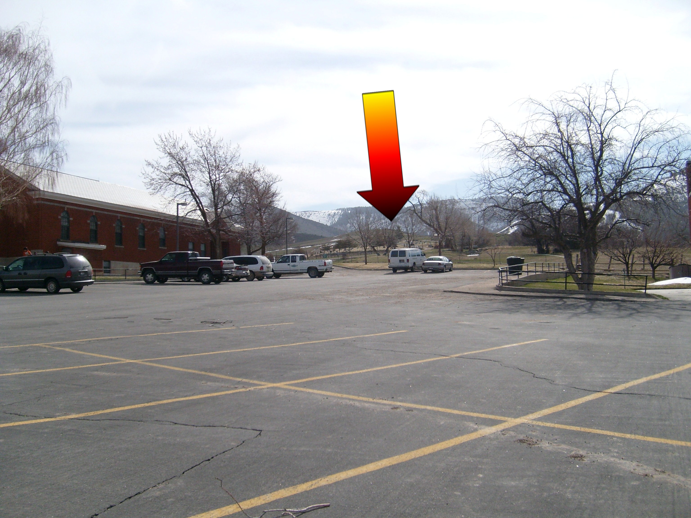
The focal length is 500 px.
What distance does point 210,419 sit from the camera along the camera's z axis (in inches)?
217

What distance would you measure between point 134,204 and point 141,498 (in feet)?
169

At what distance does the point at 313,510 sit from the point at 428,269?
139 feet

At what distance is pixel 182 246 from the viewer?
57219mm

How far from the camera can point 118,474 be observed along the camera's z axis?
4109mm

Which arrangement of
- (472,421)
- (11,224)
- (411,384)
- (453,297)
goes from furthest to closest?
1. (11,224)
2. (453,297)
3. (411,384)
4. (472,421)

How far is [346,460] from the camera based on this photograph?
14.3 feet

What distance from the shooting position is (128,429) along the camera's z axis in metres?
5.18

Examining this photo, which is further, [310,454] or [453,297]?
[453,297]

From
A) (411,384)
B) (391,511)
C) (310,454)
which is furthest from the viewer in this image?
(411,384)

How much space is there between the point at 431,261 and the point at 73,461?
1662 inches

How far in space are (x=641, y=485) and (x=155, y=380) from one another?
597cm

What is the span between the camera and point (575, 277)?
2552 centimetres

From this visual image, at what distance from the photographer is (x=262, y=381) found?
7125 mm

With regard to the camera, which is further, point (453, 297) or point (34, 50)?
point (34, 50)

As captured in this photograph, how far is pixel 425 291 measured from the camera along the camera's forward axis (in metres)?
25.0

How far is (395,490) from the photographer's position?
3.80m

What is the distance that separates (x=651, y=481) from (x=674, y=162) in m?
22.2

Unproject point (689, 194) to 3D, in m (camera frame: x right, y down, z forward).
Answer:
(16.84, -3.14, 24.62)

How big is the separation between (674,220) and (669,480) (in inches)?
1388

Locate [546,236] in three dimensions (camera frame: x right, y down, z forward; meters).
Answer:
(9.93, -1.12, 24.94)

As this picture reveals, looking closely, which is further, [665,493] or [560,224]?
[560,224]

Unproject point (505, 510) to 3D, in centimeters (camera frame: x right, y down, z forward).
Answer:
(112, 175, 350)
